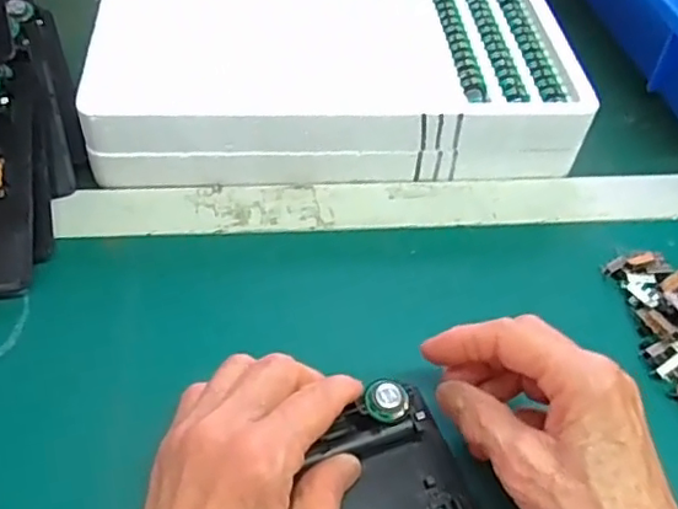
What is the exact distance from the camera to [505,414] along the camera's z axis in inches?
11.97

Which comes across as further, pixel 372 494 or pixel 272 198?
pixel 272 198

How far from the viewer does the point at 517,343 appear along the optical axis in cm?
29.7

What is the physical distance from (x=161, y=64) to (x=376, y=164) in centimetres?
15.5

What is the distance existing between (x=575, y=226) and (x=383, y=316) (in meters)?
0.143

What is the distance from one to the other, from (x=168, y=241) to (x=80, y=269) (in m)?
0.053

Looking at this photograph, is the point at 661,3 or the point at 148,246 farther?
the point at 661,3

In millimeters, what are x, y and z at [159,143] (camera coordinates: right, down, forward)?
(-110, -68, 413)

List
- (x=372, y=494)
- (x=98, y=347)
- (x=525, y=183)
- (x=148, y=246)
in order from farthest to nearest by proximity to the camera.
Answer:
(x=525, y=183), (x=148, y=246), (x=98, y=347), (x=372, y=494)

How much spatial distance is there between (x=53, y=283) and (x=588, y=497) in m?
0.286

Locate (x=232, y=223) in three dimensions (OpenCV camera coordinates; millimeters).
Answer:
(-66, -20, 422)

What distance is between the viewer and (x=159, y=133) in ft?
1.342

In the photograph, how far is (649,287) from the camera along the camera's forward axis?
1.314 ft

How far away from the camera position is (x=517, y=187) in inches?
17.97

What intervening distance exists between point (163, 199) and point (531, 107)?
23.8 cm

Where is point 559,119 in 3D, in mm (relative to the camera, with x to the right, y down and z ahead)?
(137, -84, 431)

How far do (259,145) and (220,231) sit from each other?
0.190 ft

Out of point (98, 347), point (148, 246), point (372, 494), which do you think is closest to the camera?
point (372, 494)

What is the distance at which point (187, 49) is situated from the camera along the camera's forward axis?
17.90 inches

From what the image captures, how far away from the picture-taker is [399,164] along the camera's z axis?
453 millimetres

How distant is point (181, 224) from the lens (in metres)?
0.418

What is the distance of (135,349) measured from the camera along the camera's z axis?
0.374 meters

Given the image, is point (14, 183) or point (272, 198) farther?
point (272, 198)
